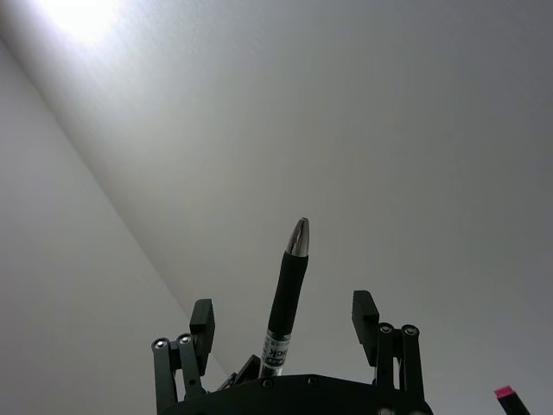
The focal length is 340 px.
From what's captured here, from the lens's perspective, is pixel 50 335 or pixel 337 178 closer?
pixel 337 178

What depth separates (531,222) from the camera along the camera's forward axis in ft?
0.942

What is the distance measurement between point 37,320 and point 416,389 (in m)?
0.848

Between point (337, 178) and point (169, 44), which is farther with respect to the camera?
point (169, 44)

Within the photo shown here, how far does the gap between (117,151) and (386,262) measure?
62.5 centimetres

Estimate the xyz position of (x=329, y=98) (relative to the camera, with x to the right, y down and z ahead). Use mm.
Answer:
(58, -116, 359)

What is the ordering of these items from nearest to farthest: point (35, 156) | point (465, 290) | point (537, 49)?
point (537, 49)
point (465, 290)
point (35, 156)

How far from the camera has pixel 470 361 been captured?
15.36 inches

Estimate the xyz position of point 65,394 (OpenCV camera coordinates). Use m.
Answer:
(-0.438, 0.391, 0.705)

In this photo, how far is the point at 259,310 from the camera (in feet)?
2.116

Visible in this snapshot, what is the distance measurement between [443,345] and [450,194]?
7.83 inches

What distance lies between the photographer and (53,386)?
2.300 feet

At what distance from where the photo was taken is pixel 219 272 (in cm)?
67.8

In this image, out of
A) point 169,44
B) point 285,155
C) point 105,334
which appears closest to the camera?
point 285,155

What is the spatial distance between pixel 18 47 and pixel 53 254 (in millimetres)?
545

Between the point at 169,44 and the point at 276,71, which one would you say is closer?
the point at 276,71

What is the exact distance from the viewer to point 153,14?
0.485 metres

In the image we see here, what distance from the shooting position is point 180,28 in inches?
18.19

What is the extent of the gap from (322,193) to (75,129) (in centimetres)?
73.6

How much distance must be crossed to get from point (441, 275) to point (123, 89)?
0.605 m

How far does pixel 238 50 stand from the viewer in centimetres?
41.1

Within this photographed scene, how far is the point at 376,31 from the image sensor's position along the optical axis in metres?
0.300

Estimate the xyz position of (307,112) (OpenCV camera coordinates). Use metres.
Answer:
(0.037, -0.108, 0.385)
